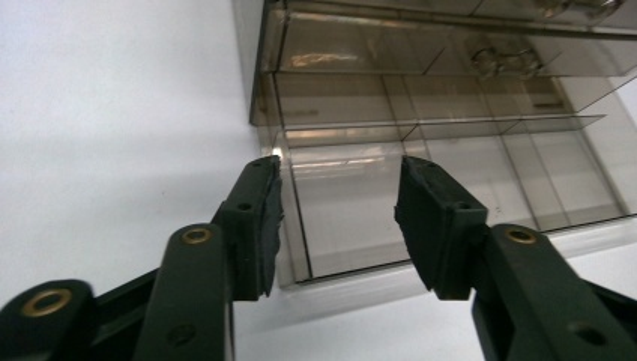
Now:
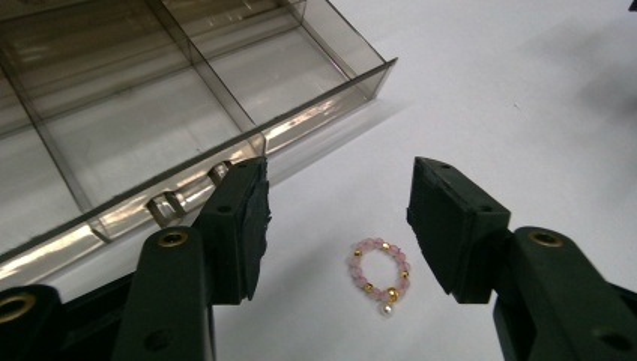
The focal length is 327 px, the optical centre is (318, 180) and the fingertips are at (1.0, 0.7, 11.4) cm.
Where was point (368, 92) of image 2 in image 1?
[625, 209]
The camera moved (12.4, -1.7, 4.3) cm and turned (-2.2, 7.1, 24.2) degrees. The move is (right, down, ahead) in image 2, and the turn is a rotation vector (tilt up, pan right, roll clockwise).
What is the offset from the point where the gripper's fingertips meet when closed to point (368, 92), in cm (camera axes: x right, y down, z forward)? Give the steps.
In image 1: (625, 209)
Lens distortion: small
Without the rotation = (625, 209) rotated by (2.2, -7.1, -24.2) degrees = (543, 86)
Parallax in x = 543 - 368 = 175 px
Pixels from centre = 543 - 318 = 225 px
Depth = (focal length · move right - pixels from centre · move ahead) / parallax = (327 · 12.4 - 225 · 4.3) / 175 = (4054.8 - 967.5) / 175 = 3087.3 / 175 = 17.6 cm
Right of the camera = (x - centre x) · depth / focal length = (368 - 318) · 17.6 / 327 = 2.7 cm
Down from the camera = (y - centre y) · depth / focal length = (92 - 180) · 17.6 / 327 = -4.7 cm
From the fingertips = (right, down, depth) - fingertips = (2.7, -4.7, 17.6) - (1.0, 0.7, 11.4) = (1.7, -5.4, 6.2) cm
Would closing now pinch that exact spot? no
